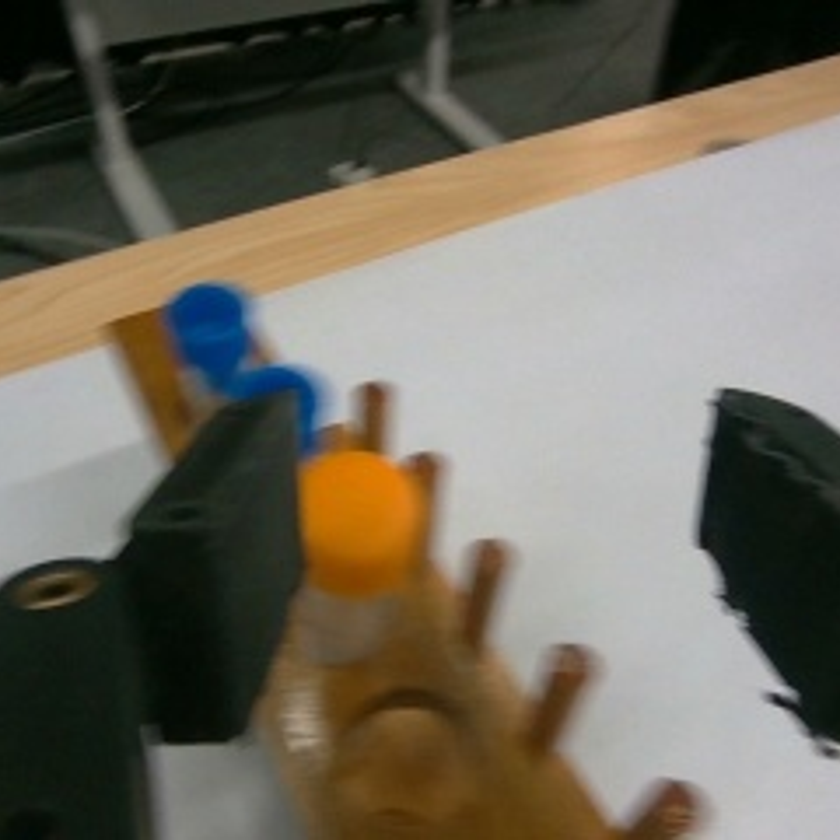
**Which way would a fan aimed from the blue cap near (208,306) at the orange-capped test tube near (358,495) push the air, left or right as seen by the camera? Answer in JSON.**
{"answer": "right"}

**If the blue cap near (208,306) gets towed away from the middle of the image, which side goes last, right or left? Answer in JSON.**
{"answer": "right"}

